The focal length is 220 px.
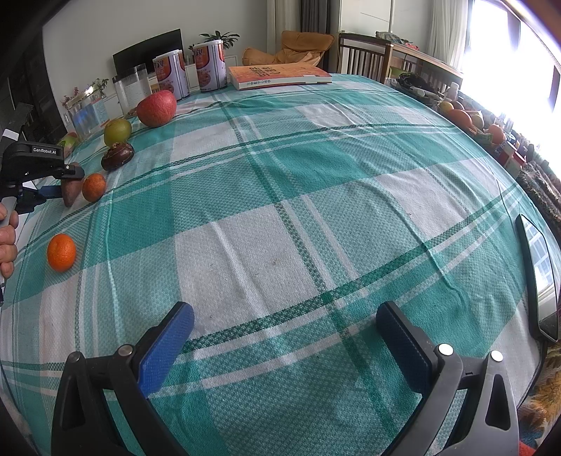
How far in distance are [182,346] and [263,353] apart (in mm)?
41

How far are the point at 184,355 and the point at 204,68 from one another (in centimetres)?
48.4

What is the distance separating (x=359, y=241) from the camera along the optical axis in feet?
0.45

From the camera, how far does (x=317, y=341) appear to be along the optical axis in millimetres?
101

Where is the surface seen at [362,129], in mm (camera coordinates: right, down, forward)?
(100, -141, 233)

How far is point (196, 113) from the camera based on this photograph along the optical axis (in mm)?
280

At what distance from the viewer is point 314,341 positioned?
10.1cm

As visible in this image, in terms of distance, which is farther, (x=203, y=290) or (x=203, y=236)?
(x=203, y=236)

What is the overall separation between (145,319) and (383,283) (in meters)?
0.14

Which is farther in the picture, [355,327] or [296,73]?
[296,73]

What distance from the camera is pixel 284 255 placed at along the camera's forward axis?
0.430 ft

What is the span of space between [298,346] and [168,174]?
189mm

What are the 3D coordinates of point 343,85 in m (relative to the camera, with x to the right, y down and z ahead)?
(0.132, -0.343, 0.372)

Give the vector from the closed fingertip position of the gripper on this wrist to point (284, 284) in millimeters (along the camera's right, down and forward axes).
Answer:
(-1, -12, -9)

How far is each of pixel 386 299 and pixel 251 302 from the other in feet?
0.25

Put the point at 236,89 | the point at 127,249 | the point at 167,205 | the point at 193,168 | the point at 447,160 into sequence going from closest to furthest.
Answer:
the point at 127,249 → the point at 167,205 → the point at 193,168 → the point at 447,160 → the point at 236,89

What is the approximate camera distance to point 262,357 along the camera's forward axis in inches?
3.78

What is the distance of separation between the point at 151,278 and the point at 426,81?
3.165 ft

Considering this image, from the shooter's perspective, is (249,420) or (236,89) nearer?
(249,420)

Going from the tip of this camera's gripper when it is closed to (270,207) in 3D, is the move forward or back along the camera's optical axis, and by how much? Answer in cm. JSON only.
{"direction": "forward", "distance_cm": 2.5}

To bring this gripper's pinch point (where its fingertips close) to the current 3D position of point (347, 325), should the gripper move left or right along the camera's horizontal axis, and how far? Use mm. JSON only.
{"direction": "right", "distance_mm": 33}

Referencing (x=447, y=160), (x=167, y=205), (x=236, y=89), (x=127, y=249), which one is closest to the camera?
(x=127, y=249)

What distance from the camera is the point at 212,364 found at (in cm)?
9.3

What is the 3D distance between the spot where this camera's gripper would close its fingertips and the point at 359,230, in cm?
6.8

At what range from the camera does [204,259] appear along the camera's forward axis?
0.13 meters

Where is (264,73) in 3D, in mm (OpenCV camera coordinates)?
(-40, -353, 351)

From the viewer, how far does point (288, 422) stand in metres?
0.08
